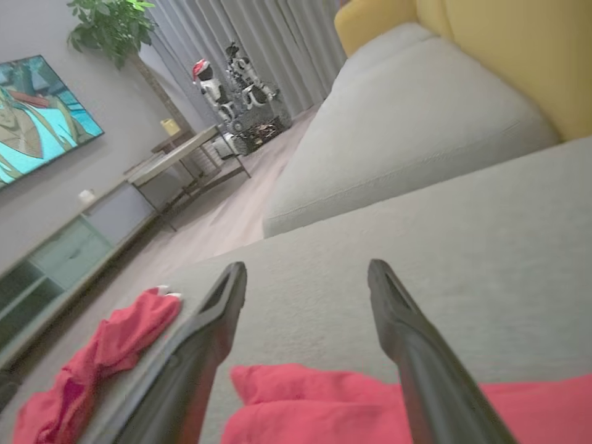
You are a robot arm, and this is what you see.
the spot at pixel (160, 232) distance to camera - 8.4 feet.
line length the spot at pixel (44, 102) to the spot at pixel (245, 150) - 5.6 feet.
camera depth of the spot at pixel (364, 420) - 0.4 feet.
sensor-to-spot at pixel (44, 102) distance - 7.9 feet.
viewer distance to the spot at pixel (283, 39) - 11.2 feet.
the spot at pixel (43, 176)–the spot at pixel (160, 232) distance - 2.9 feet.
